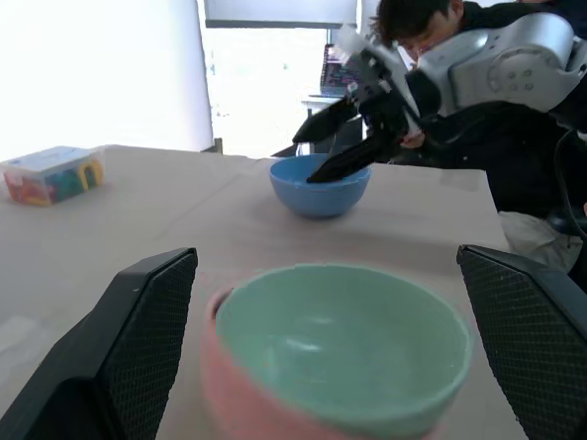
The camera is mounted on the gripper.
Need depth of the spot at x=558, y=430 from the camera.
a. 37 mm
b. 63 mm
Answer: b
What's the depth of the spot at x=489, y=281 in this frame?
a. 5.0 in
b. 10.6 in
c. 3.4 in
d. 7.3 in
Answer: c
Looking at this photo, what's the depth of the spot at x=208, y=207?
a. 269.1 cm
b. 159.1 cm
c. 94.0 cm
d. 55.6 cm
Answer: d
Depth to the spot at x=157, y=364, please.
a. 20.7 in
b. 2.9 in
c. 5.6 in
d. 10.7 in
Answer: b
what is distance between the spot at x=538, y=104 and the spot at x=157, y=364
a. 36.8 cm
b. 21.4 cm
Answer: a
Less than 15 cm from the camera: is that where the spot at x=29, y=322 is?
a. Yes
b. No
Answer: b
